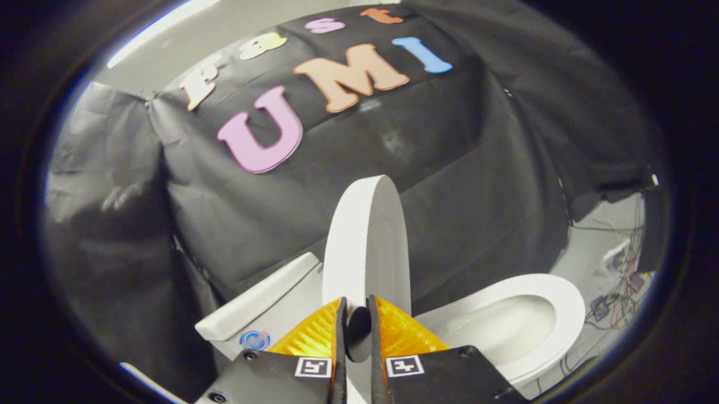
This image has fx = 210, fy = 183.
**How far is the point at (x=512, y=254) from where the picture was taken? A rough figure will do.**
About 64 centimeters

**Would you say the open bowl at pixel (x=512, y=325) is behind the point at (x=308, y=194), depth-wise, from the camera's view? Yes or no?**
No

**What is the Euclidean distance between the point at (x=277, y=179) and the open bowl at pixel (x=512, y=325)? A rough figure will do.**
About 80 centimeters

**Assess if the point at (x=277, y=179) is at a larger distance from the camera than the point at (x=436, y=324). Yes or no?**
Yes

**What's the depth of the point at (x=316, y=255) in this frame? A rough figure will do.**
About 66 centimeters

